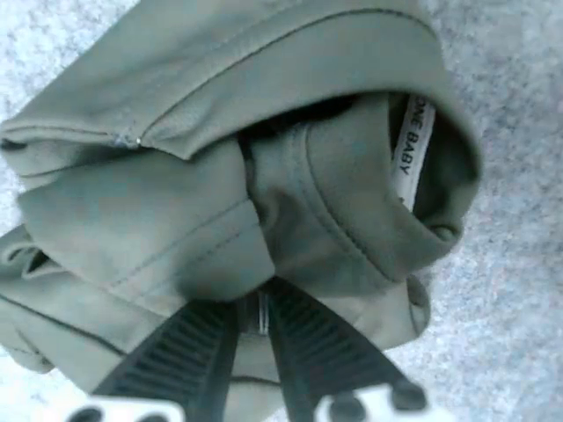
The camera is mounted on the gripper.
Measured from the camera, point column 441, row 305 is 16 centimeters away.
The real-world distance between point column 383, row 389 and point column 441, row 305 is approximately 8 centimeters.
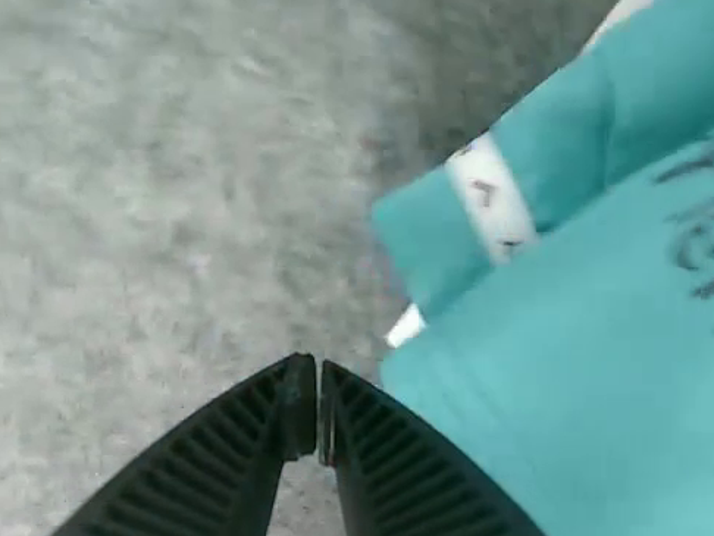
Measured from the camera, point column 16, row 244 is 18 centimeters away.
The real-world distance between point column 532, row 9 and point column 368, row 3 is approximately 4 centimeters.
